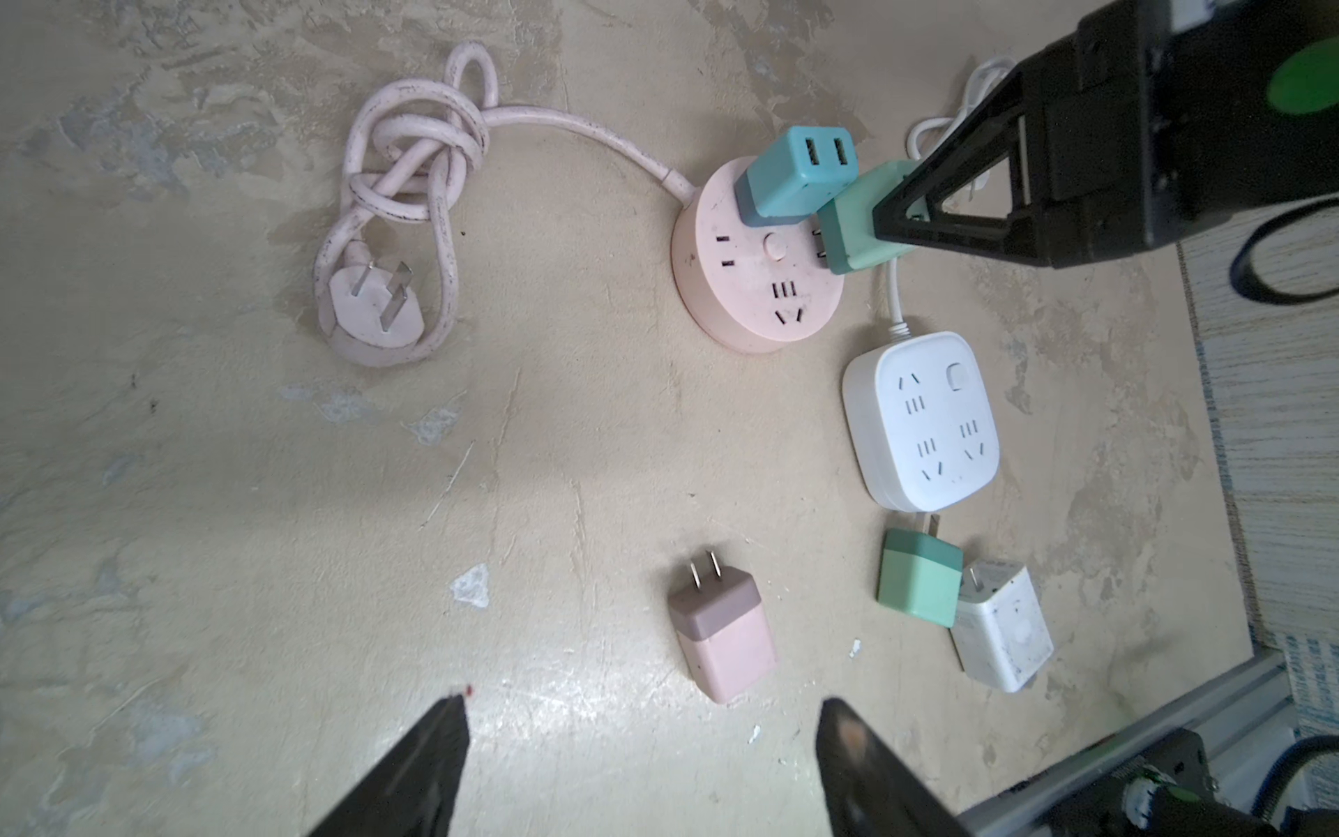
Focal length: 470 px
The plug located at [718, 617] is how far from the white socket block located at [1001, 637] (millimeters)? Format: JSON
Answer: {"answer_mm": 198}
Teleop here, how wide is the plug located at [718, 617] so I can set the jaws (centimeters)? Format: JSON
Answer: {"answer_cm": 4.3}
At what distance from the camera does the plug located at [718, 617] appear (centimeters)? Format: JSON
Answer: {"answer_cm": 22.2}
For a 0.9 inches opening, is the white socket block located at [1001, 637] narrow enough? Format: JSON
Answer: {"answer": false}
